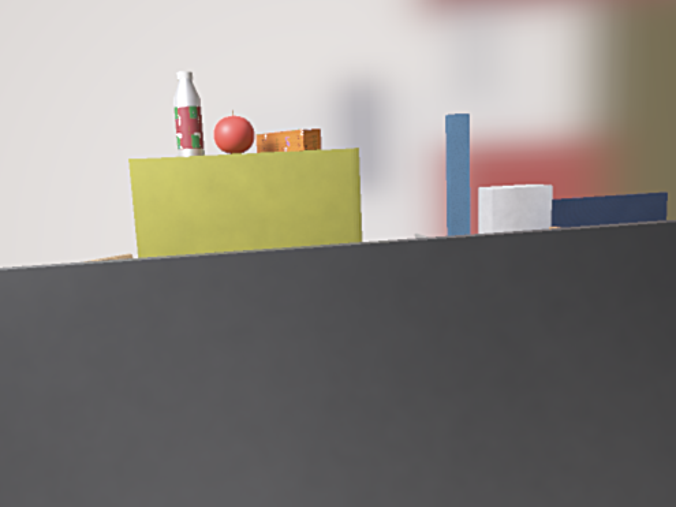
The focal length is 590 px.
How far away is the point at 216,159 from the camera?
1.043 m

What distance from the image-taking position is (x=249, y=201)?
105.8 cm

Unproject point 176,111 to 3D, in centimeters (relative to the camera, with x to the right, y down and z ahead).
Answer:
(-31.6, -27.8, 113.9)

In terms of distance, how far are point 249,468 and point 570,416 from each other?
484 millimetres

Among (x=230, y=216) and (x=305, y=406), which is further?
(x=230, y=216)

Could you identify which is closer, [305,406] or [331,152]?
[305,406]

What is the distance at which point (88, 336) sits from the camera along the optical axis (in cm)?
74.7

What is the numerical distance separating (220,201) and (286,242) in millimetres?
140

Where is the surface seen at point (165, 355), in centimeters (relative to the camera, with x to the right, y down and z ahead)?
(-22.7, 13.5, 76.9)

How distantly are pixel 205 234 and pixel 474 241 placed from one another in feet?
1.617

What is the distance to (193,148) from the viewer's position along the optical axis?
1147mm

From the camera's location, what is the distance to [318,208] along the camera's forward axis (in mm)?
1065

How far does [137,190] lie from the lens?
104.6 centimetres

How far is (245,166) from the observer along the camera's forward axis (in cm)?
104.7

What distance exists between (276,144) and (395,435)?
23.37 inches

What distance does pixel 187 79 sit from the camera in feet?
3.735
